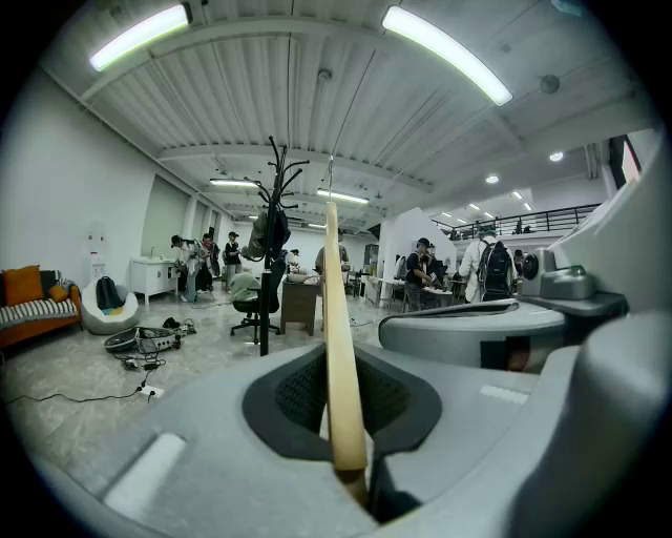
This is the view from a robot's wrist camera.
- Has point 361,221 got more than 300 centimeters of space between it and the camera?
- yes
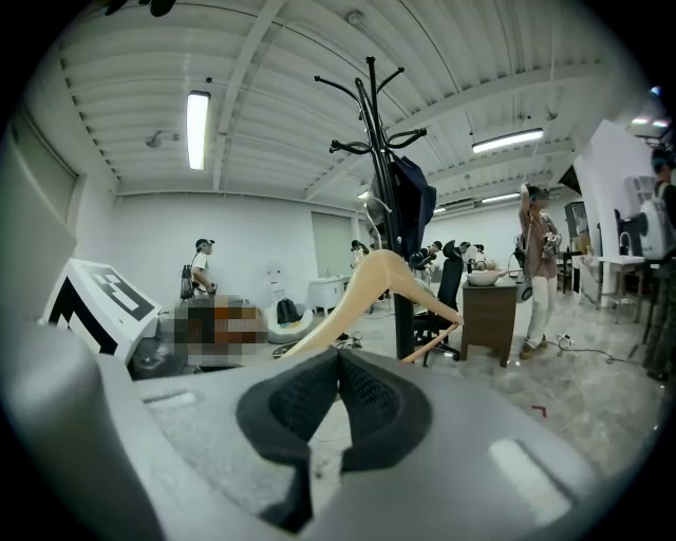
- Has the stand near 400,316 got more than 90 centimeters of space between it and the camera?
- no
